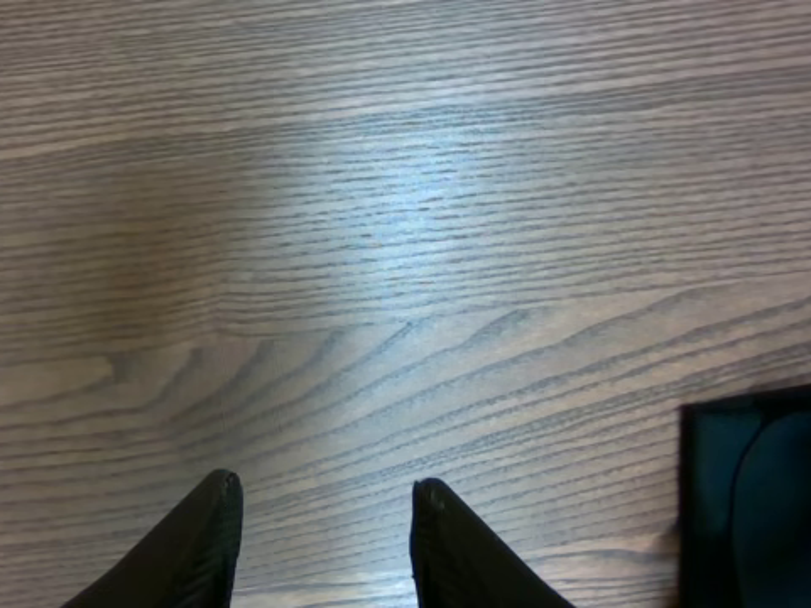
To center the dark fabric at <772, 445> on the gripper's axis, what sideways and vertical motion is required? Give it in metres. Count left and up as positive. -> [-0.217, -0.106]
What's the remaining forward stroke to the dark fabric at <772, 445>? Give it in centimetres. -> 13.8
